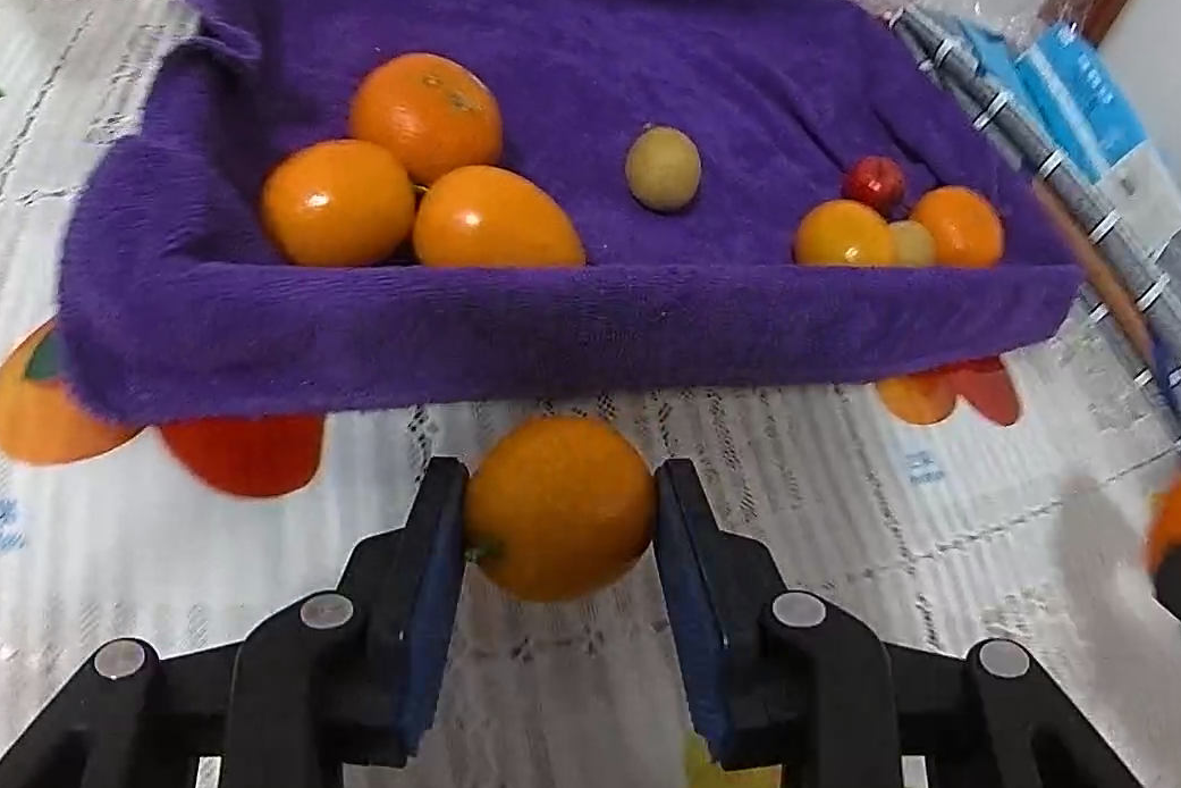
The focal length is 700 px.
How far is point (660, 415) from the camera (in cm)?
17.5
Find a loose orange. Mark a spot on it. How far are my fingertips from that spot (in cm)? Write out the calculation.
Where the fingertips would meet: pixel (558, 482), depth ~ 13.1 cm
Loose orange: pixel (558, 508), depth ~ 10.3 cm
Ahead = object depth - fingertip depth = 10.3 - 13.1 = -2.8 cm
Right of the fingertips ~ 0.0 cm
Down from the fingertips ~ -0.3 cm
Distance = sqrt(ahead**2 + right**2 + down**2) = sqrt((-2.8)**2 + 0.0**2 + (-0.3)**2) = 2.8 cm
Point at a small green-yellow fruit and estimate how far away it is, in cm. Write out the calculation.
Location: (663, 169)
Edge pixels: (663, 126), (663, 214)
Apparent size = 214 - 126 = 88 px
Physical size ~ 2.7 cm
Distance = focal length * physical size / apparent size = 700 * 2.7 / 88 = 21.5 cm
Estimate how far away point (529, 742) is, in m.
0.114
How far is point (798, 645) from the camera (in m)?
0.068
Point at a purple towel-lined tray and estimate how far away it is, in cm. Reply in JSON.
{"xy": [571, 326], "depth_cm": 14.7}
